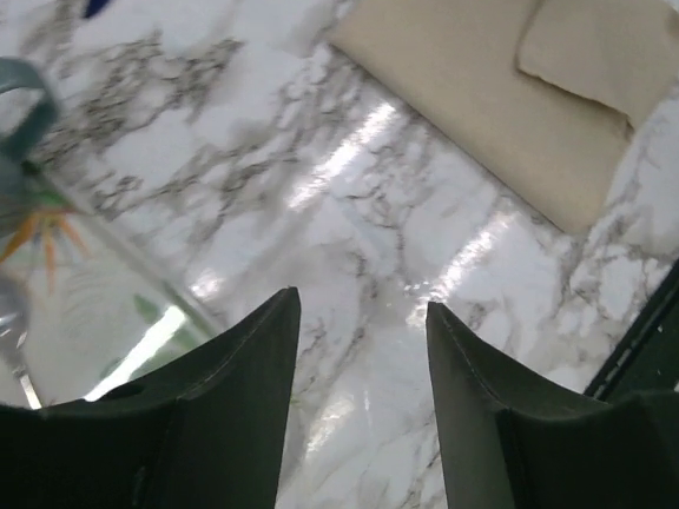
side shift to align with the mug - Left by 15.3cm.
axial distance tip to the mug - 10.9cm.
